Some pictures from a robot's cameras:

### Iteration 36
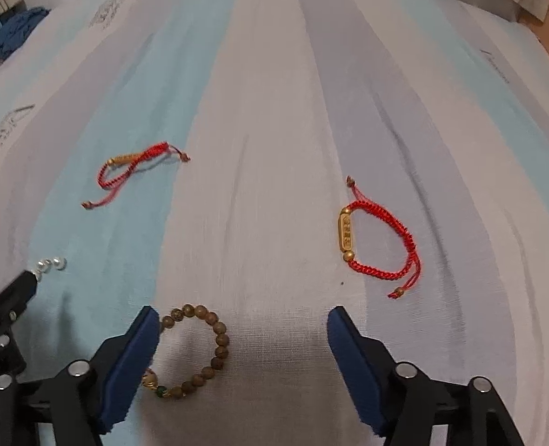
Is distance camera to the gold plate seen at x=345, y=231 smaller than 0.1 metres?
No.
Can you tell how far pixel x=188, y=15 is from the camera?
Depth: 0.472 metres.
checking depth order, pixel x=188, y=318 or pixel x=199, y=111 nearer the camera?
That would be pixel x=188, y=318.
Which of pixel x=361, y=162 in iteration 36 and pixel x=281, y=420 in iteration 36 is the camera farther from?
It's pixel x=361, y=162 in iteration 36.

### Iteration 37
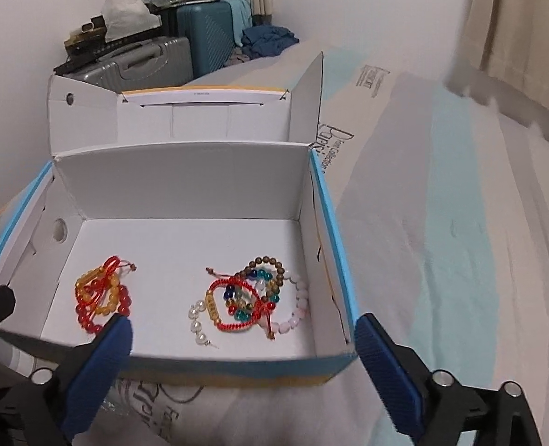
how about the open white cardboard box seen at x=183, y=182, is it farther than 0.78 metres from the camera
No.
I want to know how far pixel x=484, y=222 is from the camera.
Its depth is about 0.450 metres.
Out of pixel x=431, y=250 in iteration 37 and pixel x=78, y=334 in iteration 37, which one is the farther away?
Probably pixel x=431, y=250 in iteration 37.
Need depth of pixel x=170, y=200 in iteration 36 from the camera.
Approximately 0.225 metres.
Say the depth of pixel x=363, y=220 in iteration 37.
About 0.414 metres from the camera.
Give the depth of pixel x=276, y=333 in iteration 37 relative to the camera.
0.287 metres, roughly.
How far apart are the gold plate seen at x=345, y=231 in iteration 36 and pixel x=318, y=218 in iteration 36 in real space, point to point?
They're about 0.024 metres apart.
